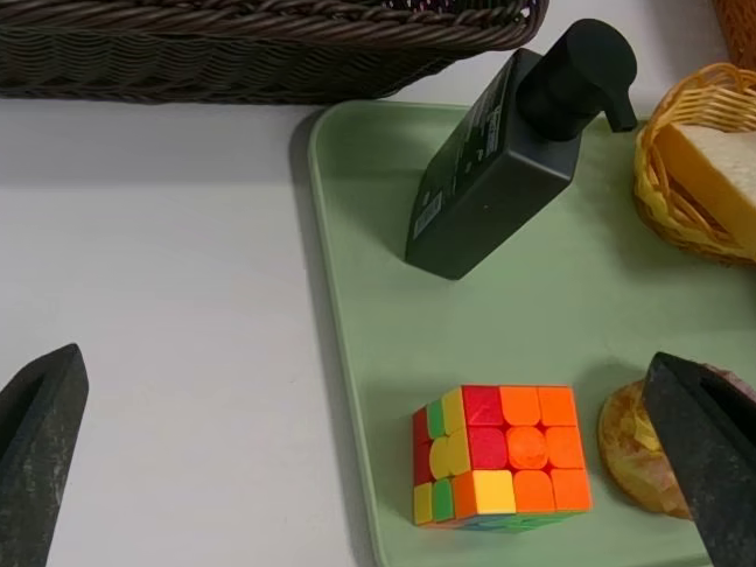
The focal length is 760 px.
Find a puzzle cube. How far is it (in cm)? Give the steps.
Location: (499, 456)
Opposite edges: (413, 458), (583, 458)
Size in the image = 583 - 413 = 170 px
Physical size ≈ 7.5 cm
Distance = focal length × physical size / size in the image = 760 × 7.5 / 170 = 33.5 cm
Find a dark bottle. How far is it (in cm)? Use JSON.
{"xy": [499, 170], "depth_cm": 30.8}
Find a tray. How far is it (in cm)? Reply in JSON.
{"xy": [582, 299], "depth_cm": 41.7}
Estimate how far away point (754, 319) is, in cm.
44.7
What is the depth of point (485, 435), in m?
0.311
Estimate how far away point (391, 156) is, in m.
0.410
